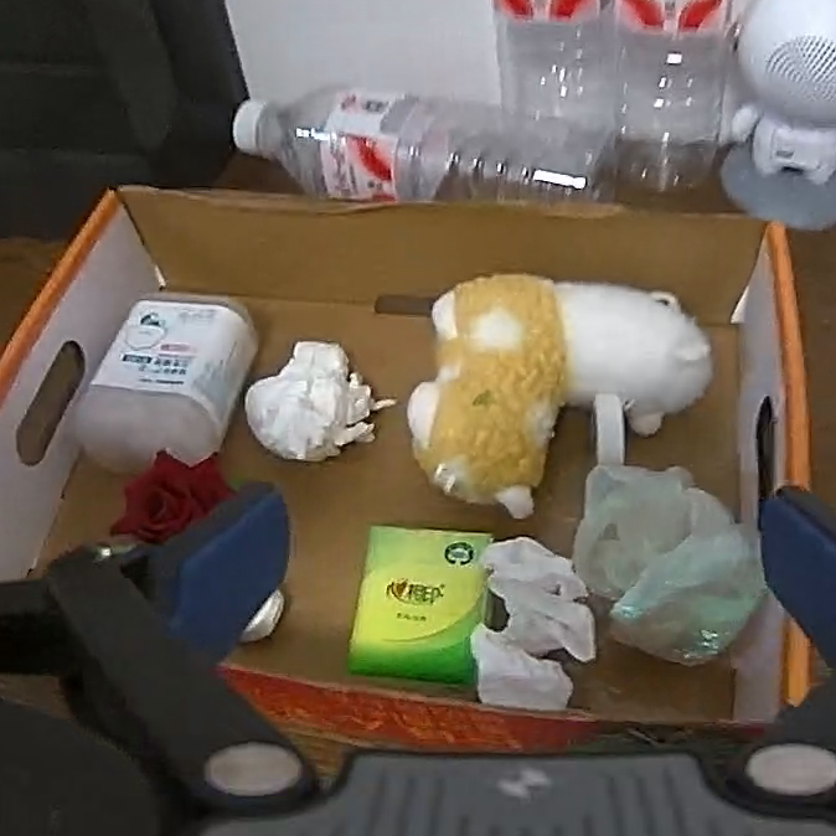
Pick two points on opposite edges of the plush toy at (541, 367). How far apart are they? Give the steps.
True size ~ 12.4 cm
Endpoints: (414, 452), (654, 293)
Size in pixels = sqrt((654 - 414)**2 + (452 - 293)**2) = 288 px
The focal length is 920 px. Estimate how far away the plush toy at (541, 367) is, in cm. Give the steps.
Depth = focal length * true size / size in pixels = 920 * 12.4 / 288 = 39.6 cm
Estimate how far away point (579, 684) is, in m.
0.321
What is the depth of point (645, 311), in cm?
39.3
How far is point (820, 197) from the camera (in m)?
0.501
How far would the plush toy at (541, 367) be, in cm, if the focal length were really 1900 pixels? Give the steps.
Depth = focal length * true size / size in pixels = 1900 * 12.4 / 288 = 81.8 cm
